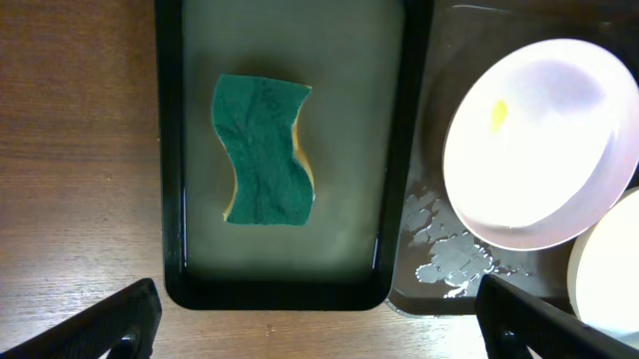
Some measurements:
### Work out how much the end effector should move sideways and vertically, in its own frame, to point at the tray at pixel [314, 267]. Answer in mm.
Left by 6 mm, then down by 137 mm.

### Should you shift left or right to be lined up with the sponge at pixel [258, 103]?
Left.

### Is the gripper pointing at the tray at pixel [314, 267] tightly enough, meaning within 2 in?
No.

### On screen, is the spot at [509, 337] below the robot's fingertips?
Yes.

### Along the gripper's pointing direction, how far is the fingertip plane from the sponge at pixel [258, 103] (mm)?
169 mm.

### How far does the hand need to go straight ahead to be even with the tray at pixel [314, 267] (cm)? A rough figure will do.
17 cm.

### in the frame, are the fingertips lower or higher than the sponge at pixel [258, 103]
Lower.

